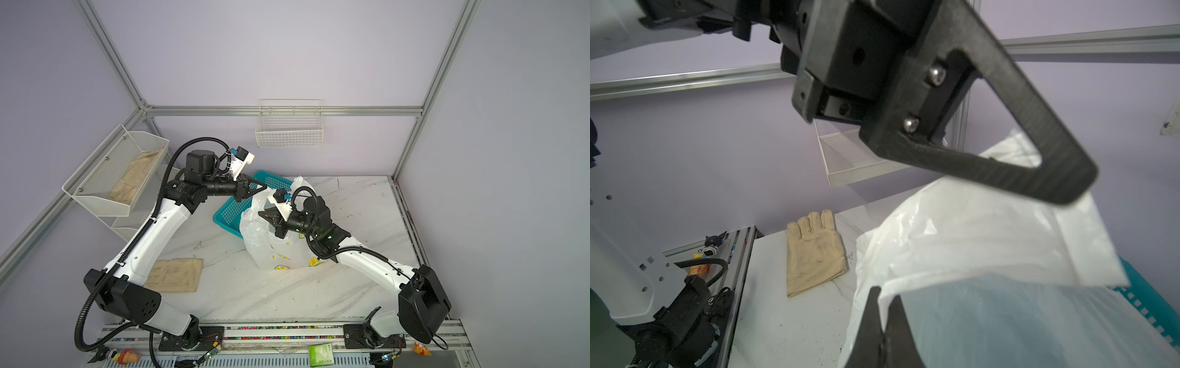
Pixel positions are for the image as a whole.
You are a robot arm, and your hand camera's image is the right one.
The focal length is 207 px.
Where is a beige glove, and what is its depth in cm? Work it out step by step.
Location: (813, 252)
Opposite edges: (787, 260), (842, 240)
Apparent size = sqrt((842 - 787)**2 + (260 - 240)**2) = 59 px
Real size ~ 14.0 cm
Depth = focal length * real size / apparent size = 207 * 14.0 / 59 = 49.1 cm
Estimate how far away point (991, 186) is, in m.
0.081
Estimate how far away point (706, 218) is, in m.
0.575
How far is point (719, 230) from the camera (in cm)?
60.2
